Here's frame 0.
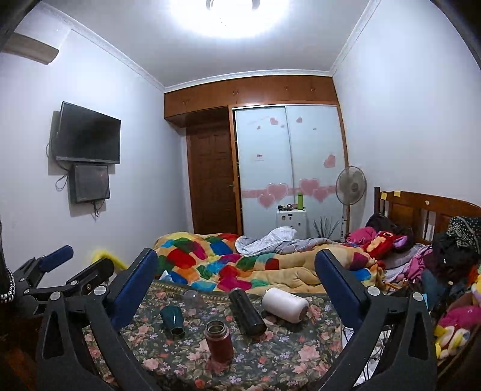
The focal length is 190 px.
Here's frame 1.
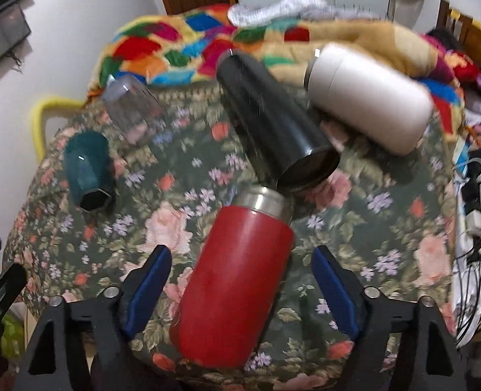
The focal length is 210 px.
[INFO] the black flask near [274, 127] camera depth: 16.3 cm
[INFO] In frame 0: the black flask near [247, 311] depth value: 46.3 cm
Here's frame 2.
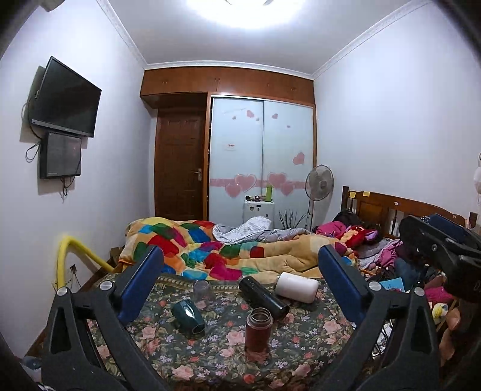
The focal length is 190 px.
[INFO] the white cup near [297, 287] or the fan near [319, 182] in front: the white cup
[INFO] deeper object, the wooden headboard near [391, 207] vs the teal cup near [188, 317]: the wooden headboard
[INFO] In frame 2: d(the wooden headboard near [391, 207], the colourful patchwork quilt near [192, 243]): 149.6 cm
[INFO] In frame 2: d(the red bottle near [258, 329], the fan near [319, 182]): 190.0 cm
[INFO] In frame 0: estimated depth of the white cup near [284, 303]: 45.6 cm
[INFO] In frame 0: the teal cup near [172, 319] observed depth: 44.1 cm
